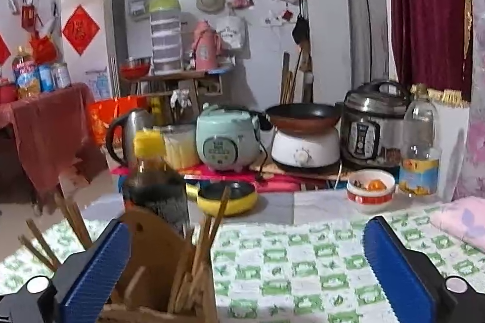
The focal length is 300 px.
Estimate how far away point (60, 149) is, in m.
1.733
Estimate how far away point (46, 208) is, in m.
1.710
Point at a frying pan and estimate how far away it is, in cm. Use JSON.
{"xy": [242, 201], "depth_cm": 71.4}
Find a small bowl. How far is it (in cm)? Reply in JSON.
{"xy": [369, 201], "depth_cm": 63.1}
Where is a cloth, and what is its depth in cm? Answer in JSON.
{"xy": [481, 223], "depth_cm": 42.2}
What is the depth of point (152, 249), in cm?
28.7
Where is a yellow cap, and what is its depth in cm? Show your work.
Position in the image: (149, 143)
Endpoints: (133, 144), (164, 142)
Span in the image = sqrt((164 - 133)^2 + (144 - 142)^2) = 31 px
True span ≈ 3.3 cm
Depth = focal length * true span / span in the image = 300 * 3.3 / 31 = 31.9 cm
